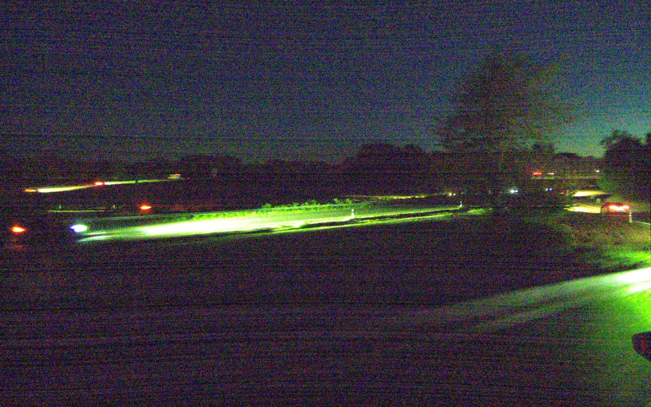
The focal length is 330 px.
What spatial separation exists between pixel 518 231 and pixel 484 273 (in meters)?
8.28

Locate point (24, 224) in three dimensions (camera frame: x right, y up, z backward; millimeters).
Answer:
(-10650, -614, -11707)

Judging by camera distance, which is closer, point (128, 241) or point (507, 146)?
point (507, 146)

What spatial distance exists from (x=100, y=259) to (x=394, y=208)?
43982 mm

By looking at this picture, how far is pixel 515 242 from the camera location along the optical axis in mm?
17307

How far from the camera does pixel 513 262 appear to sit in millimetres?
12811

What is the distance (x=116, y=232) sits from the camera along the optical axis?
3059 cm

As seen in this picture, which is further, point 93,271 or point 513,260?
point 93,271

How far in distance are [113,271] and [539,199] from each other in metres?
21.4

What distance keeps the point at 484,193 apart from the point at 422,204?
44.8m

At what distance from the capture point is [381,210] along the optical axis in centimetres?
5294

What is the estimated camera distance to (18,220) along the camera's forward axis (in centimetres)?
1204

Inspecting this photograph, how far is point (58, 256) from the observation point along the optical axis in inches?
809

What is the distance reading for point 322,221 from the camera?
127 feet

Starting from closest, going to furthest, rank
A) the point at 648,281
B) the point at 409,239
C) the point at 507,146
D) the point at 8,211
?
1. the point at 648,281
2. the point at 8,211
3. the point at 507,146
4. the point at 409,239

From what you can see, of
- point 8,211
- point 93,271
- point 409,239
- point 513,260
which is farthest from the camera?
point 409,239

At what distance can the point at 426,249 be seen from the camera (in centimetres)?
1876

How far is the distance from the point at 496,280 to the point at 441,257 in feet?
21.8

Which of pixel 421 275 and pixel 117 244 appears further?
pixel 117 244

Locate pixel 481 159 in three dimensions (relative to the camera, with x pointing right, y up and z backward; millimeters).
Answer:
(9399, 2760, -20477)

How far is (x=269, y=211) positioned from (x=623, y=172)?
67.4 metres

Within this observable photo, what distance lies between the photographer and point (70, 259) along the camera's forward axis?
19173 mm

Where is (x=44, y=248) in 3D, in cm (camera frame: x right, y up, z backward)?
(-2043, -292, -2404)
